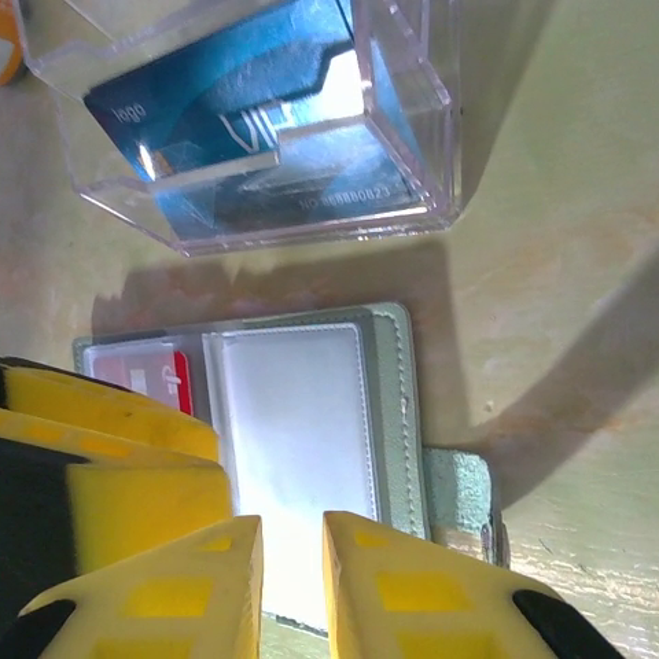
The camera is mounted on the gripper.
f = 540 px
**Am I to the right of the red card @ (148, 378), meaning I should slide left? Answer yes or no.**
yes

**What vertical correction in the tool frame aligns the tool tip with the blue card @ (251, 124)? Measure in centimetres.**
up: 6.3 cm

**Tell me the sideways offset of the holder @ (389, 412) relative to the end effector. Measure in centimetres.**
right: 2.8 cm

**how much further does the gripper need to advance to be level with the red card @ (148, 378)
Measure in centimetres.**
10.5 cm

**How far should the hand move laterally to line up with the blue card @ (251, 124)? Measure in centimetres.**
left: 1.0 cm

**Along the gripper's forward direction, how far do the fingertips have left to the holder @ (389, 412)? Measure in centimetres.**
5.5 cm

**how far do I still have to push forward to be even with the blue card @ (251, 124)
Measure in centimetres.**
7.7 cm

